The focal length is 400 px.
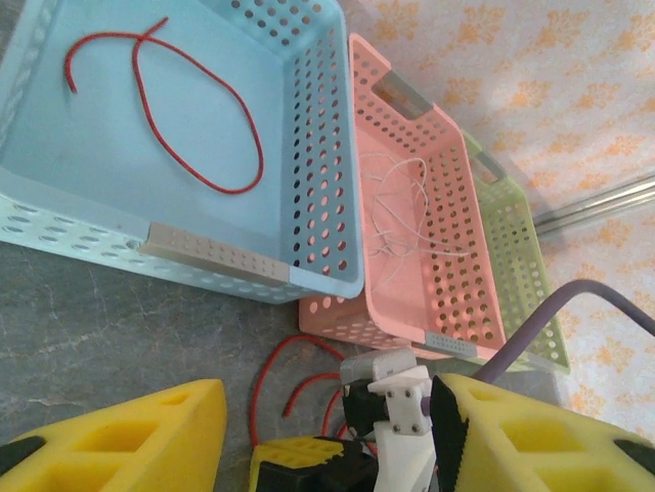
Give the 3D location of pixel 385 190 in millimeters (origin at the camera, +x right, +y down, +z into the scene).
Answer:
(76, -69, 489)

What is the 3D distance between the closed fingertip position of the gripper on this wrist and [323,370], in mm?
247

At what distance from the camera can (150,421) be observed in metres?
0.07

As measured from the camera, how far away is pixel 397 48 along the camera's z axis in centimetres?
47.3

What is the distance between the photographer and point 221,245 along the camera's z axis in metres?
0.20

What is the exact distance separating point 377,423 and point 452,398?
0.412 feet

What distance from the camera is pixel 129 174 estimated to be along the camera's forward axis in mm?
262

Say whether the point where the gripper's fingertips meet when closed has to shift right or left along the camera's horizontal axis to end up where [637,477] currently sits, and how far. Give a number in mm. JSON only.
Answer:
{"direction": "right", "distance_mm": 41}

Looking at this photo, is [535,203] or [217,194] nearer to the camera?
[217,194]

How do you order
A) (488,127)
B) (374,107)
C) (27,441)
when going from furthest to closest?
1. (488,127)
2. (374,107)
3. (27,441)

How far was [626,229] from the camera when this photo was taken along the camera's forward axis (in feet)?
2.38

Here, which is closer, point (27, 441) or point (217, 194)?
point (27, 441)

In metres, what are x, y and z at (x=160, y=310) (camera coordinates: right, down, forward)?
(-0.102, 0.039, 0.251)

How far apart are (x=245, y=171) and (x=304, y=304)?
0.396 feet

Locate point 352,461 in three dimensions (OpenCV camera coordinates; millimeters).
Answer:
(17, 119, 222)

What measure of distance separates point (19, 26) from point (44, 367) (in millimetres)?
155

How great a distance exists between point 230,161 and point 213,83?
0.241 feet

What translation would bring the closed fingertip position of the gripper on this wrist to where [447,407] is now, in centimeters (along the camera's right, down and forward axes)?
(2.4, -0.2, -1.3)

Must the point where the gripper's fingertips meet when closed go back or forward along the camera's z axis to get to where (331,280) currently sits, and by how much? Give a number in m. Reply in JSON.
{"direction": "forward", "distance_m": 0.153}

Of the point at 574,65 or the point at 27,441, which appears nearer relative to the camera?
the point at 27,441

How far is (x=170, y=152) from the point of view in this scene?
0.28 m

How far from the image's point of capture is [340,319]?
29.0 cm

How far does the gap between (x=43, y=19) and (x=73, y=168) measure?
0.08m

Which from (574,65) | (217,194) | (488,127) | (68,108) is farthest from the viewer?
(488,127)

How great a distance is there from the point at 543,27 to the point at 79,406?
55.7 centimetres

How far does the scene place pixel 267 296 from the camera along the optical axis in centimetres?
28.7

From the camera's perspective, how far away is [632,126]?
594 mm
